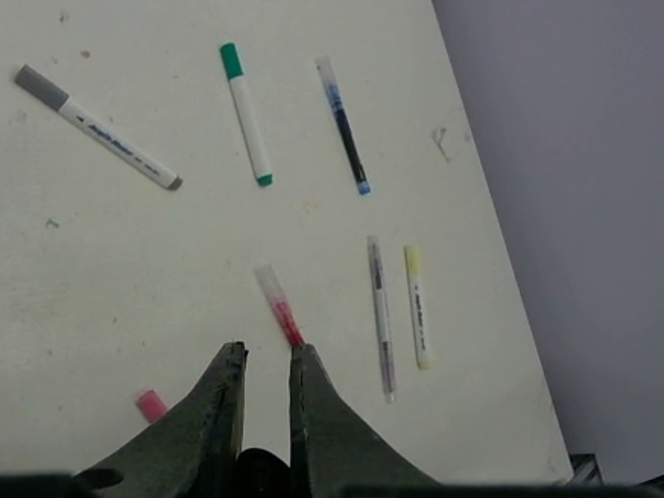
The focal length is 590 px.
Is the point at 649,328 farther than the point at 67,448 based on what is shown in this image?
Yes

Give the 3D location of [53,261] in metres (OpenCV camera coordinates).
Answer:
(-0.164, 0.008, 0.343)

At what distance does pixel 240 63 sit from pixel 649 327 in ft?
1.89

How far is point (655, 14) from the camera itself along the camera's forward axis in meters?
0.70

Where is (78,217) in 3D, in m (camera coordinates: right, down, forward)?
(-0.158, -0.019, 0.362)

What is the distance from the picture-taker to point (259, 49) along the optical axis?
0.53 m

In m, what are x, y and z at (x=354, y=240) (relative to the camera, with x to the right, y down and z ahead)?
(0.021, -0.008, 0.553)

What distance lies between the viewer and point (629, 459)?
0.76m

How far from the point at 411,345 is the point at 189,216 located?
261 mm

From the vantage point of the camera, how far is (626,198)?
73.4cm

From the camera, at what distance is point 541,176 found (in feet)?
2.62

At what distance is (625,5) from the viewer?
718mm

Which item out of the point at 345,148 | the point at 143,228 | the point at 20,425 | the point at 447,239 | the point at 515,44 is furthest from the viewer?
the point at 515,44

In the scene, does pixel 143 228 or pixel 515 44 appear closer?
pixel 143 228

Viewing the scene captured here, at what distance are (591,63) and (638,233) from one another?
219 mm

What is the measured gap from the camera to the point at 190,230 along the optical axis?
422 mm

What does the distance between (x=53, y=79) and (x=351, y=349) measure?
30.9cm

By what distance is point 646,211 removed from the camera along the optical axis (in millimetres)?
722

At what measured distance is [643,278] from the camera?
2.399 ft

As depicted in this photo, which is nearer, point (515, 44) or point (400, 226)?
point (400, 226)

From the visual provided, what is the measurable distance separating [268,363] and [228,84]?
230 mm

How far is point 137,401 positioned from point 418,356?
299mm

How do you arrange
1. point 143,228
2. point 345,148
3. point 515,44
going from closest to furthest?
point 143,228 → point 345,148 → point 515,44
